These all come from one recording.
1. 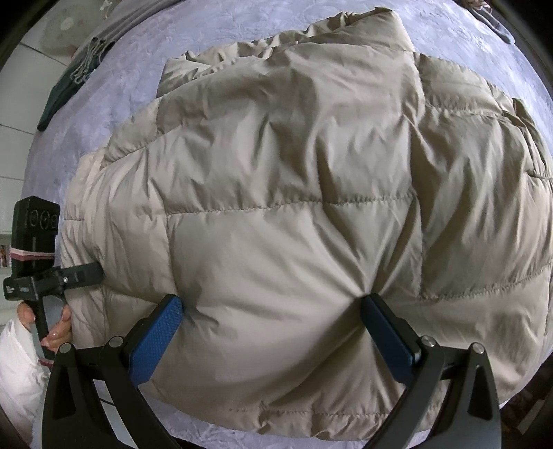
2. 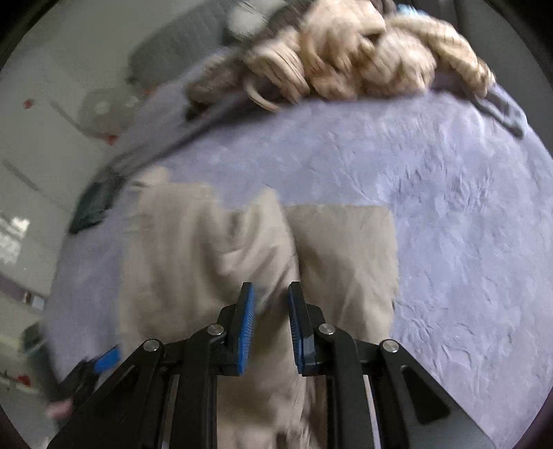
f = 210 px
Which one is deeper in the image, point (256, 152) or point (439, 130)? Point (256, 152)
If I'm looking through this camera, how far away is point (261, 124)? ~39.1 cm
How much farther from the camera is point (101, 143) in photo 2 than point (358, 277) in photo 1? 131.1 cm
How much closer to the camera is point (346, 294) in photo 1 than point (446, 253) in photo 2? 6.1 cm
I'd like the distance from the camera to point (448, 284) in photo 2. ~14.7 cm
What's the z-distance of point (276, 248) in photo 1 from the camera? ~9.8 cm
